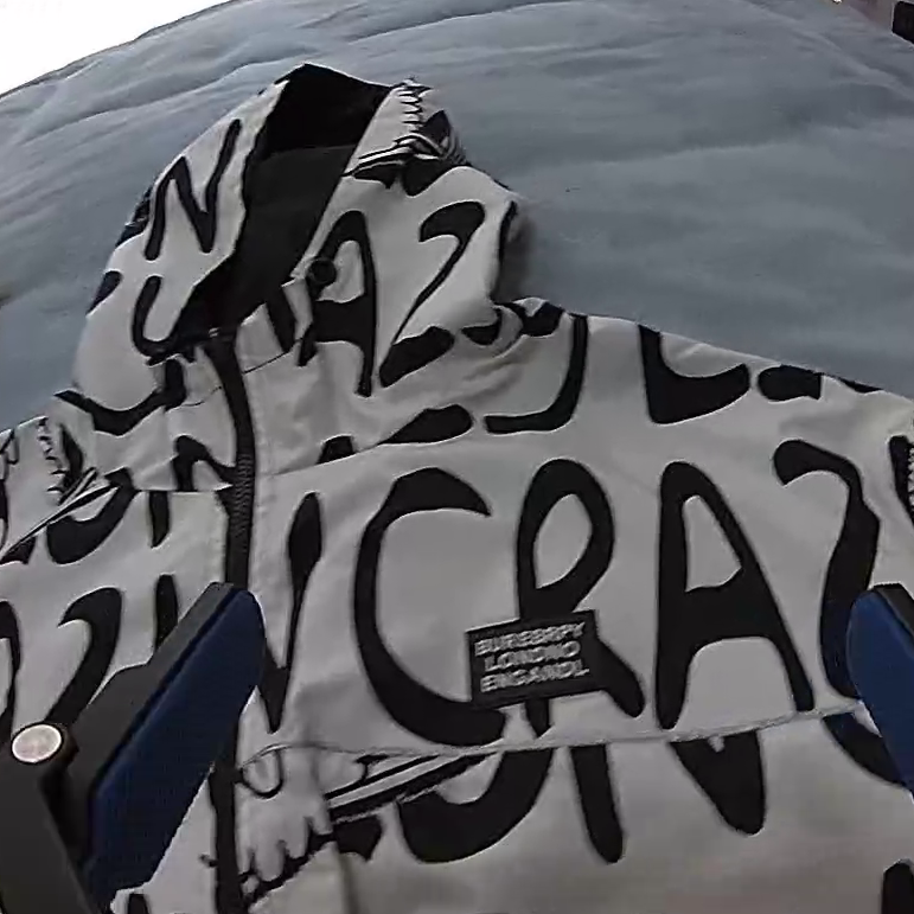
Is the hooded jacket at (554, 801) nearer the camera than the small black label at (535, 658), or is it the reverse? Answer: Going with the hooded jacket.
